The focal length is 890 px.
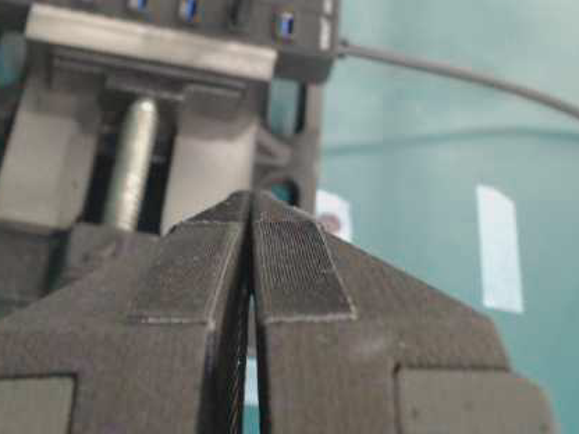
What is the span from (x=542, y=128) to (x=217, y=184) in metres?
0.178

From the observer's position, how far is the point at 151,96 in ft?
1.137

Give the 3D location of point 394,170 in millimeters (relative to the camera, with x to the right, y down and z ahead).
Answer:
(48, -21, 406)

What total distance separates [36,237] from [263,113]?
0.114 meters

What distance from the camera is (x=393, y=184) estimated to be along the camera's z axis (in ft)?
1.319

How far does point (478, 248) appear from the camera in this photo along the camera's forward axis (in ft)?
1.296

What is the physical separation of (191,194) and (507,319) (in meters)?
0.145

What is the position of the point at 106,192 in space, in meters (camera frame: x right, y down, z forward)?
(-0.075, -0.010, 0.362)

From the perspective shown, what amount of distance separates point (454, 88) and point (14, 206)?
222 millimetres

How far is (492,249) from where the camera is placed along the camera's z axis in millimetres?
396

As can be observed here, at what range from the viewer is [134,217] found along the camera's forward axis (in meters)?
0.324

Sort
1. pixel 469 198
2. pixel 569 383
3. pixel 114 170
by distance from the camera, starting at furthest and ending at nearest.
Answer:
pixel 469 198 → pixel 569 383 → pixel 114 170

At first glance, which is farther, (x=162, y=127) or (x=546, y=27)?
(x=546, y=27)

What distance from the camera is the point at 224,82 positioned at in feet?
1.148

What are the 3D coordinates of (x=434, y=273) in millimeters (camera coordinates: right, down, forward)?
(63, 24, 384)

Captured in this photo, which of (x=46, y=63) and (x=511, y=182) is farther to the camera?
(x=511, y=182)

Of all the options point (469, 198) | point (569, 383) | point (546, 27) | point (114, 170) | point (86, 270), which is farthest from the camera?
point (546, 27)

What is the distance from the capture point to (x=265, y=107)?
0.383 meters

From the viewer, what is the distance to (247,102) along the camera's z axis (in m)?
0.365

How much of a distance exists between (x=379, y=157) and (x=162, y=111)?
0.108m

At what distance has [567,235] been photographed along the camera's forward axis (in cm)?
40.8

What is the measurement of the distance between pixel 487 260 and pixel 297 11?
5.40 inches
